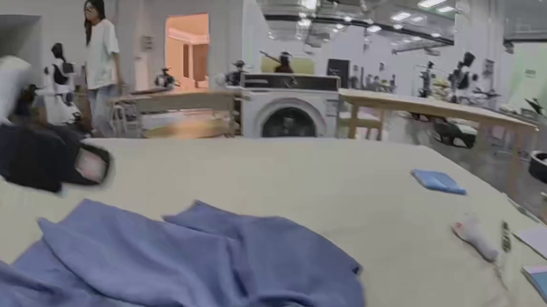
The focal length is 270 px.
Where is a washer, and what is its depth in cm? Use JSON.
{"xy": [280, 105], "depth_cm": 157.4}
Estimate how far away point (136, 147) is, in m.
0.96
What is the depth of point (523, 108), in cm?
356.2
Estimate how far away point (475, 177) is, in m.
0.83
